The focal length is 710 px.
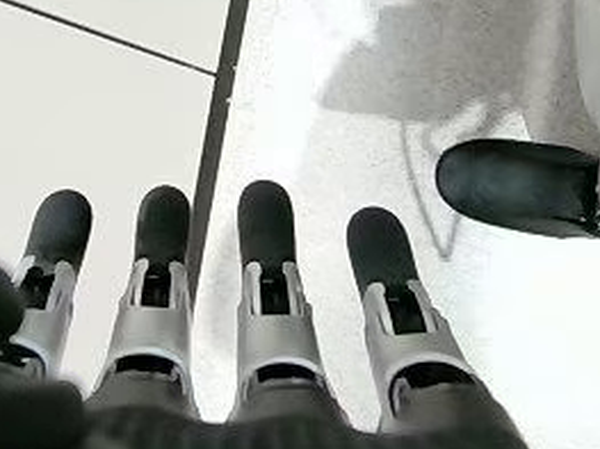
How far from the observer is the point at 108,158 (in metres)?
0.431

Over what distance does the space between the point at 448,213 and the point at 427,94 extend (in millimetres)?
96

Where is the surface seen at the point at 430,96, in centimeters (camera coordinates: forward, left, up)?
(57.5, -10.1, 10.0)

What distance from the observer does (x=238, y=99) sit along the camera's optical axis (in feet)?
2.042

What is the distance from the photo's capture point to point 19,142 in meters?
0.347

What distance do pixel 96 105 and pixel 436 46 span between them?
28.7cm

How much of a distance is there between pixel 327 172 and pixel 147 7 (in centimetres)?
22.6

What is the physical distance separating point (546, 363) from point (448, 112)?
19.5 centimetres

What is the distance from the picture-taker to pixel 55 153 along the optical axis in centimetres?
38.0

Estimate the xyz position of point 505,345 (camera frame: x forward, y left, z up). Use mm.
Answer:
(613, -150, -84)

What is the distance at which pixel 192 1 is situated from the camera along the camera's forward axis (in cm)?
48.4

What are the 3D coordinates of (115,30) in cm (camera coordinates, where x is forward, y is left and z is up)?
(40.1, 10.8, 11.2)

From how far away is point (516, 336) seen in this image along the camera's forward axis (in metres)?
0.611

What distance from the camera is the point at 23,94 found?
1.120ft

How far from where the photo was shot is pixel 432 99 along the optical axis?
0.574 metres

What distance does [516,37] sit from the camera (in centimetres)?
55.3

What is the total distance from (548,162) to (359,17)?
177mm
